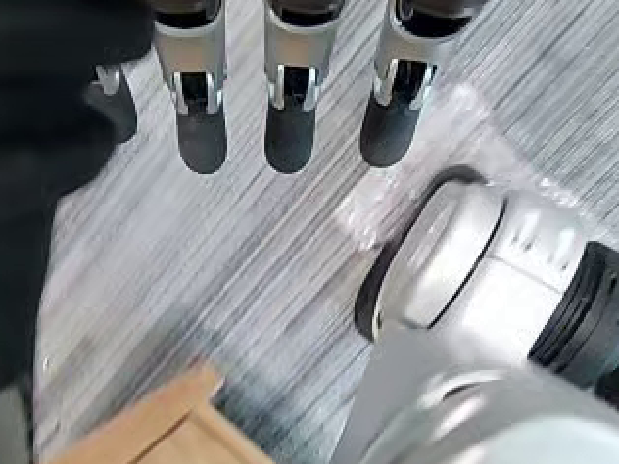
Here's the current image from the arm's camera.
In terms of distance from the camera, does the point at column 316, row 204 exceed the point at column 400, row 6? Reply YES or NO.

YES

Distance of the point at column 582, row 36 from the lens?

25.5 in

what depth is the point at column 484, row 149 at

26.0 in

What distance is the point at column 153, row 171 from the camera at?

27.3 in

